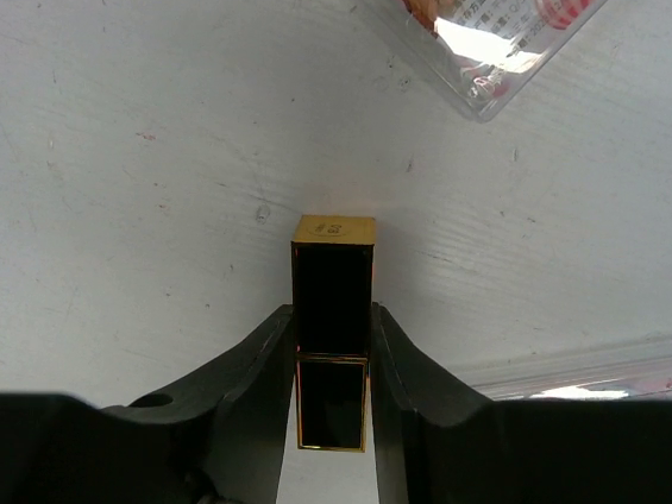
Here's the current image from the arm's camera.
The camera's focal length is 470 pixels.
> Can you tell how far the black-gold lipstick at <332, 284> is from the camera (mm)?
Around 130 millimetres.
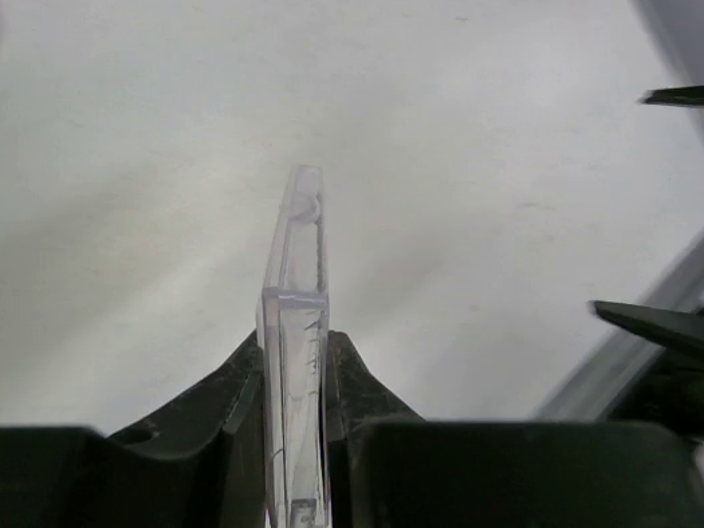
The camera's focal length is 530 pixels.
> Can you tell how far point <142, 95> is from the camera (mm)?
Around 333 millimetres.
